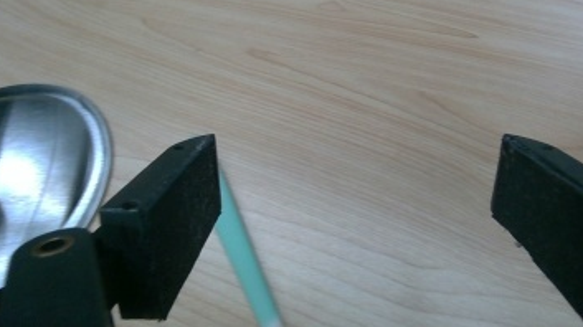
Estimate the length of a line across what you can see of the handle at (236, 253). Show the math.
Physical size ≈ 1.3 cm
Edge pixels: (227, 257), (253, 246)
Size in pixels = sqrt((253 - 227)^2 + (257 - 246)^2) = 28 px
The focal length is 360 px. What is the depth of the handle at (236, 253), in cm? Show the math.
Distance from the camera = focal length * physical size / size in pixels = 360 * 1.3 / 28 = 16.7 cm
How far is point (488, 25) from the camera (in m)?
0.240
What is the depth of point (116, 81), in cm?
23.3
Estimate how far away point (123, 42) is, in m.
0.252
